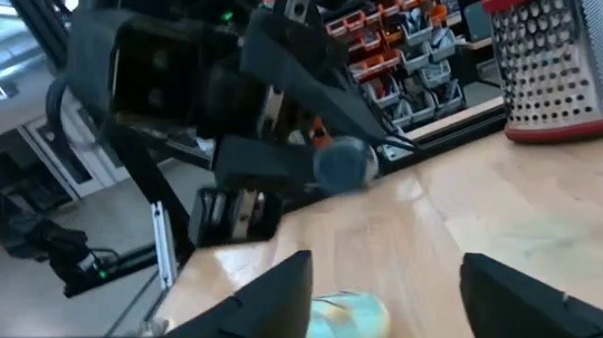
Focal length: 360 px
Looking through the wrist camera, the vertical separation between the gripper's forward line and the pale green donut seen at column 348, row 324 is 0.141 meters down.
Seen from the wrist camera, the pale green donut seen at column 348, row 324 is offset from the fingertips by 0.012 meters to the left.
In the pointing direction, the distance still to close between the jaws and the pale green donut seen at column 348, row 324 is 0.146 meters.
